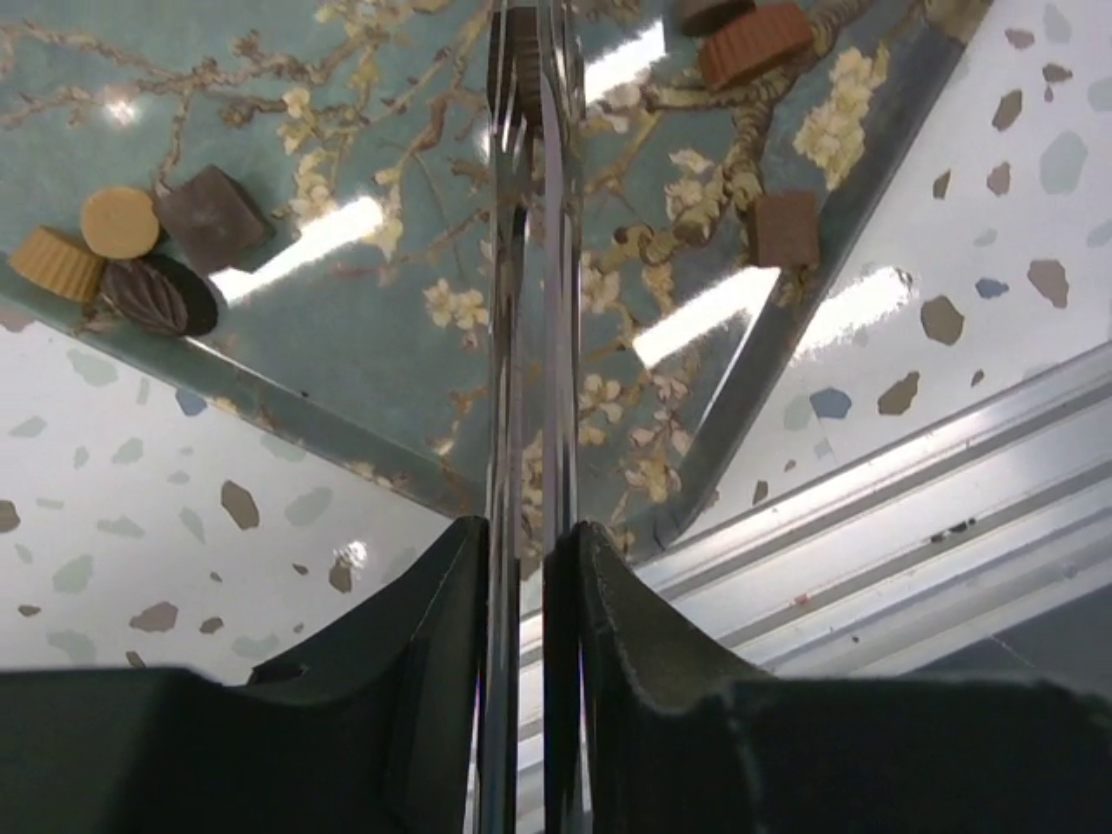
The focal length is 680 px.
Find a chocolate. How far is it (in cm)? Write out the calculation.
Position in the image: (211, 216)
Edges: (186, 183), (238, 256)
Span in pixels = √((238 - 186)² + (256 - 183)²) = 90 px
Physical span ≈ 2.8 cm
Depth = focal length · physical span / span in pixels = 680 · 2.8 / 90 = 21.2 cm
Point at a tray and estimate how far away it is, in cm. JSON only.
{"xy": [334, 105], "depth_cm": 22.6}
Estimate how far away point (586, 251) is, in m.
0.236
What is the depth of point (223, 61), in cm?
22.4
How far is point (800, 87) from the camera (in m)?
0.226
